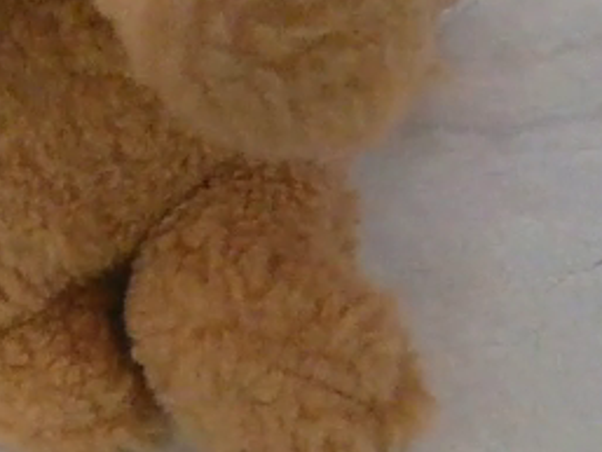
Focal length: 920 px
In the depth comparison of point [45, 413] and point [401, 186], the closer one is point [45, 413].
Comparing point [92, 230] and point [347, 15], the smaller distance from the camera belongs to point [347, 15].
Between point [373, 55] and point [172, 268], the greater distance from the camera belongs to point [172, 268].
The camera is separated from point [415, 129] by 276 millimeters.
